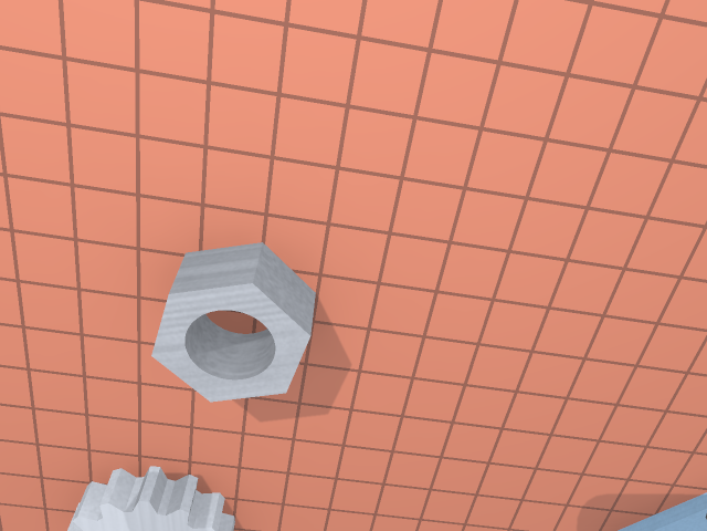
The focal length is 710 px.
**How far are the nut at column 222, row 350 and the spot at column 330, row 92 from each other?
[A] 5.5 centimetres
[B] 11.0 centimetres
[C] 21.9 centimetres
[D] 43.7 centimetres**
A

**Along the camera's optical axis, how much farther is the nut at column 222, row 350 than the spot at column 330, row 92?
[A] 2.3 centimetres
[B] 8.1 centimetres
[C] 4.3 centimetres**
A

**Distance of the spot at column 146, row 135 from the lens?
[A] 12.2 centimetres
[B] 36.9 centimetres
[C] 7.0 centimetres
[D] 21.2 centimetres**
A

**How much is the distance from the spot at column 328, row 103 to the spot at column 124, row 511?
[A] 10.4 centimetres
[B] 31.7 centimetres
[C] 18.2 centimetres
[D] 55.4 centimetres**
A

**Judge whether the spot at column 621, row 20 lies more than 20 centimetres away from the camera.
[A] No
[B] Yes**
A

